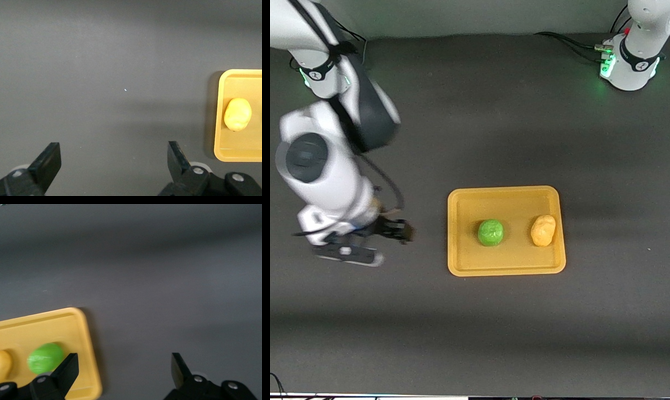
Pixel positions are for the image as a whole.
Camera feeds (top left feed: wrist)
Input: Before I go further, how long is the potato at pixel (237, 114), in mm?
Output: 94 millimeters
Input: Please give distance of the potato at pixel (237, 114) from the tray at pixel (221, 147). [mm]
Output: 121 millimeters
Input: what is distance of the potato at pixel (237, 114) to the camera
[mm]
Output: 483 millimeters
